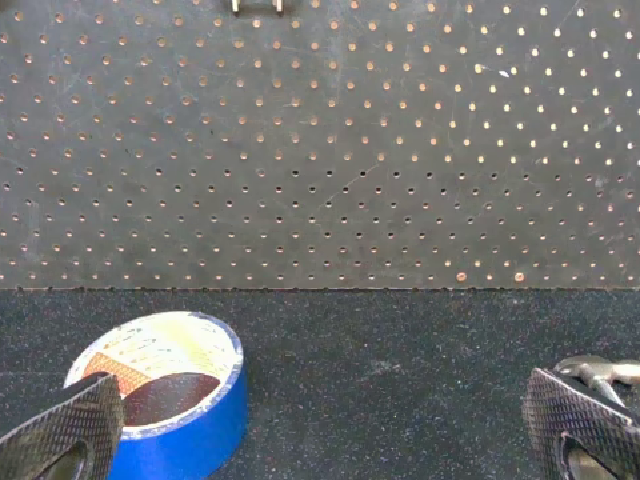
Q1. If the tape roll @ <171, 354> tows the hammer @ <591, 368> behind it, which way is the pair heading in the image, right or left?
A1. left

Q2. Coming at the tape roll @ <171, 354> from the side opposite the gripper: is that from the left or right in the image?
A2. left

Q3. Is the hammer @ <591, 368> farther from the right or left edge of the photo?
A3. left

